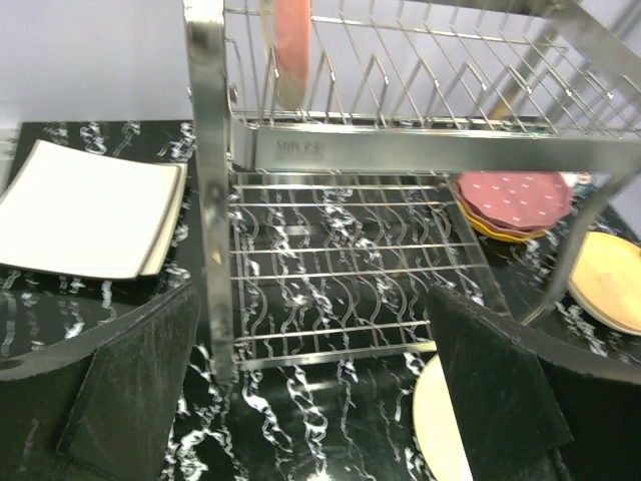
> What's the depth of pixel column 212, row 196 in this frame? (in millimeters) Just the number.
290
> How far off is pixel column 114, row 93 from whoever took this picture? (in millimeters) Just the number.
654
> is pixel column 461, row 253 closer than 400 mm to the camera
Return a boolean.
False
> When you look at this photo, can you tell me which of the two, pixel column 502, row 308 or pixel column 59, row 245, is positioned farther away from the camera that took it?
pixel column 502, row 308
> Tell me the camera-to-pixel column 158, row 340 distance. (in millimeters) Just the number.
107
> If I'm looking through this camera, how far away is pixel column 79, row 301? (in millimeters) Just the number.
501
